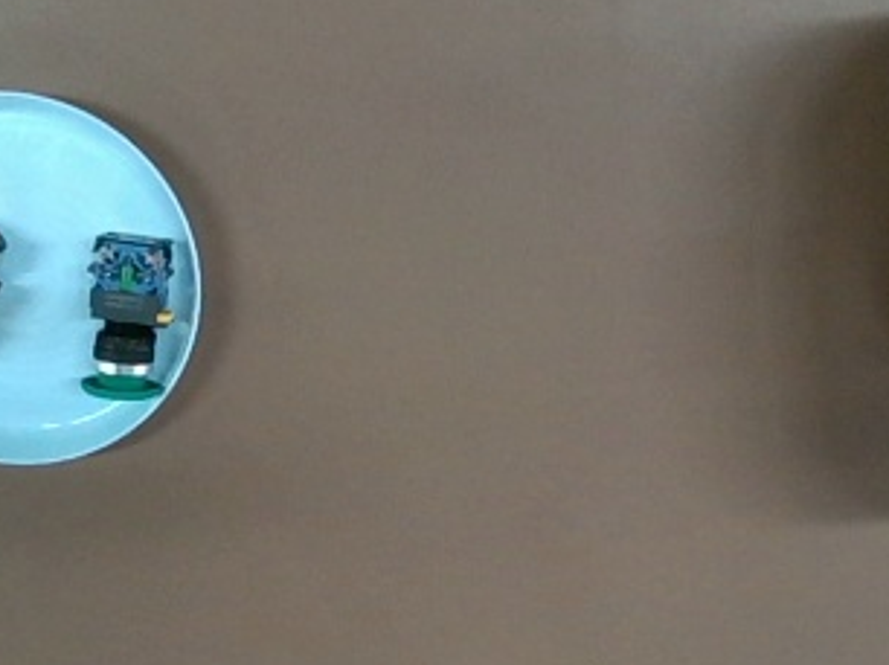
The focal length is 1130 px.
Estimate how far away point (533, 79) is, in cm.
53.8
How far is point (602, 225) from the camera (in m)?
0.55
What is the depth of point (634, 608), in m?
0.60
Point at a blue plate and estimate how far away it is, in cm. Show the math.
Position in the image: (27, 164)
Endpoints: (11, 94), (11, 463)
Apparent size = 463 - 94 = 369 px
Physical size ≈ 18.4 cm
Depth = focal length × physical size / apparent size = 1130 × 18.4 / 369 = 56.3 cm
